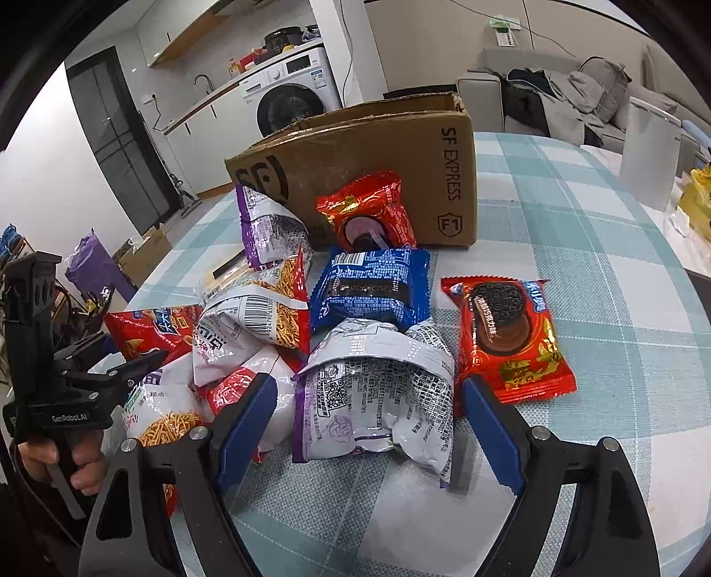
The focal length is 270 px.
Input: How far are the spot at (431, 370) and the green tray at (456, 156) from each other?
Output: This photo doesn't show any green tray.
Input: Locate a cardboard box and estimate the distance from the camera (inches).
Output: (377, 146), 5.9 in
